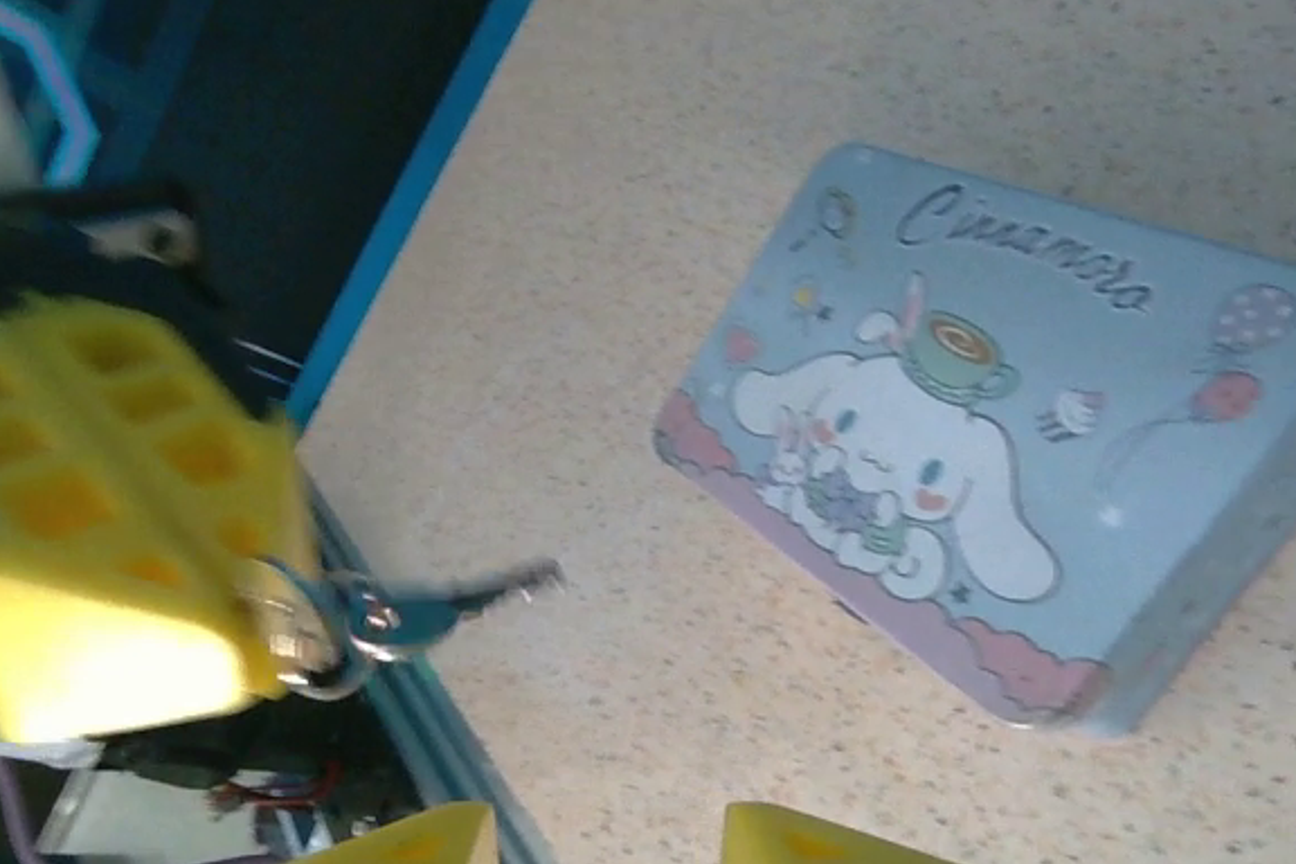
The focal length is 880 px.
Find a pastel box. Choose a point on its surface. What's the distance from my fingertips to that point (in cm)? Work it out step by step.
Where the fingertips would meet: at (608, 844), depth ≈ 9.3 cm
Pastel box: at (1013, 412), depth ≈ 24.1 cm
Ahead = object depth - fingertip depth = 24.1 - 9.3 = 14.8 cm
Right of the fingertips ≈ 11.4 cm
Down from the fingertips ≈ -6.3 cm
Distance = √(ahead² + right² + down²) = √(14.8² + 11.4² + (-6.3)²) = 19.7 cm
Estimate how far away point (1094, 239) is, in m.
0.237
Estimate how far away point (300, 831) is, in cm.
57.5
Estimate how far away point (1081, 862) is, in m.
0.268
